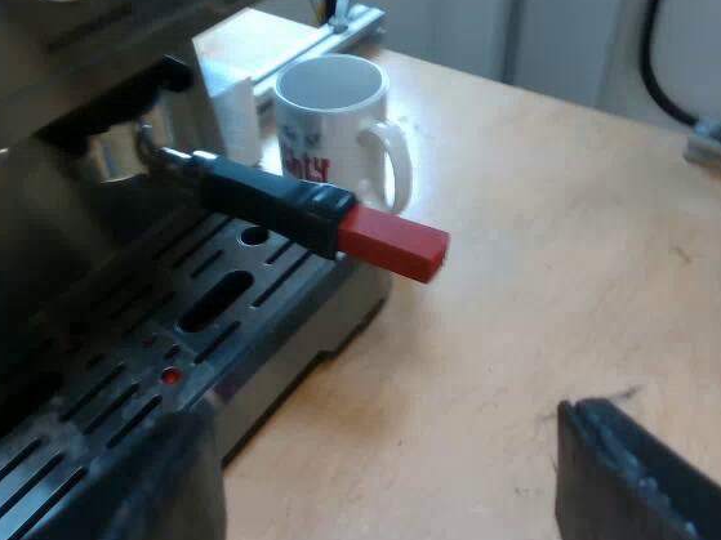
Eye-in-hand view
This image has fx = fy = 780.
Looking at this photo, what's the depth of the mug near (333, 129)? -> 53.3 centimeters.
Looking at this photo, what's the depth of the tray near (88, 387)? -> 40.2 centimeters.
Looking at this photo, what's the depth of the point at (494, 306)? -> 51.7 centimeters.
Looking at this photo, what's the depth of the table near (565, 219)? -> 58.3 centimeters.
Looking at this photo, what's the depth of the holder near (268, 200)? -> 34.9 centimeters.
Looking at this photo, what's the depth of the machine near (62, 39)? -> 26.3 centimeters.
